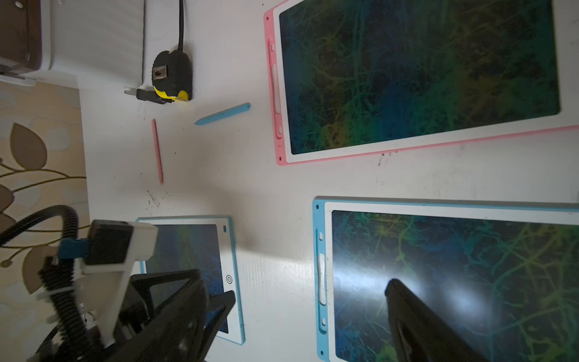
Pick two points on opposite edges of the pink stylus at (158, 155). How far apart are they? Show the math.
Real size ≈ 11.9 cm
Edges: (153, 119), (162, 184)
Apparent size = √((162 - 153)² + (184 - 119)²) = 66 px
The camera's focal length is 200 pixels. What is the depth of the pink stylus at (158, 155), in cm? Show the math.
Distance = focal length × real size / apparent size = 200 × 11.9 / 66 = 36.1 cm
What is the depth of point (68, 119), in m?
0.57
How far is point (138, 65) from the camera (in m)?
0.39
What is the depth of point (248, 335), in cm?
31.0
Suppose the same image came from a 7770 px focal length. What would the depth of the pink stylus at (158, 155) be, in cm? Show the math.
Distance = focal length × real size / apparent size = 7770 × 11.9 / 66 = 1401.0 cm
